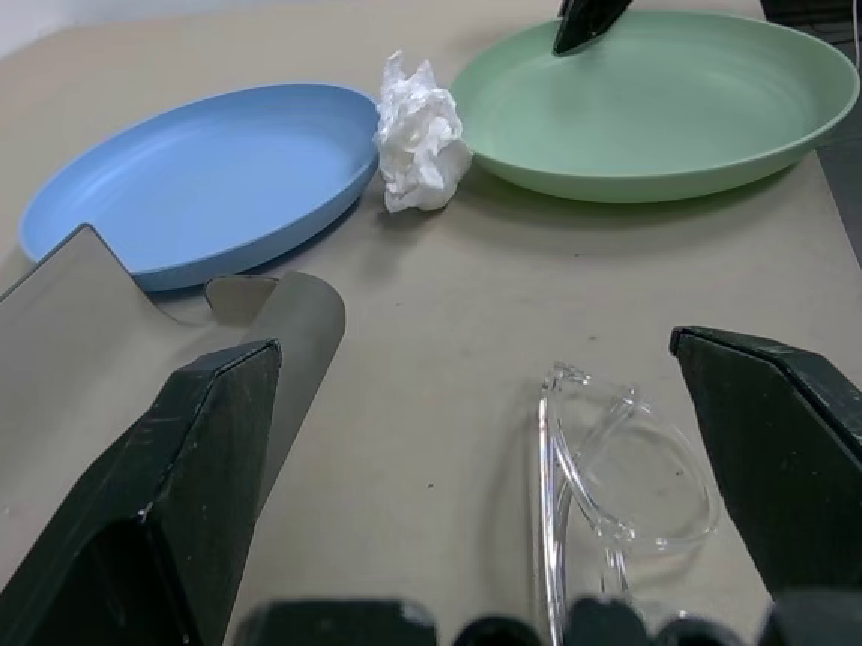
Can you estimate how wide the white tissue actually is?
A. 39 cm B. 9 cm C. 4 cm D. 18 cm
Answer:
C.
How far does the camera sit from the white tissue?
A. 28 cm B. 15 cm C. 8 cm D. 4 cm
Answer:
A.
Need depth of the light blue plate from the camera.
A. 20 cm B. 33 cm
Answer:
B.
